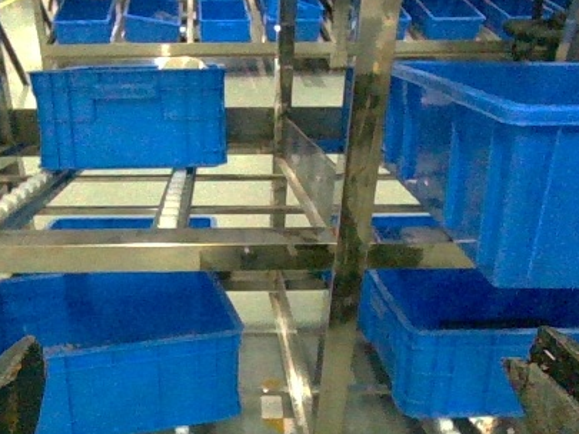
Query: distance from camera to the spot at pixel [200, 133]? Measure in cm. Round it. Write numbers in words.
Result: ninety-three centimetres
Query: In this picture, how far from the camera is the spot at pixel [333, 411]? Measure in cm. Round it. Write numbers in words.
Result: eighty-one centimetres
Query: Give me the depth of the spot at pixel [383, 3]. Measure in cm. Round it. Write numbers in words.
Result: fifty-six centimetres
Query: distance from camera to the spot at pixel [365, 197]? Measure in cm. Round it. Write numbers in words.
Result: sixty-three centimetres
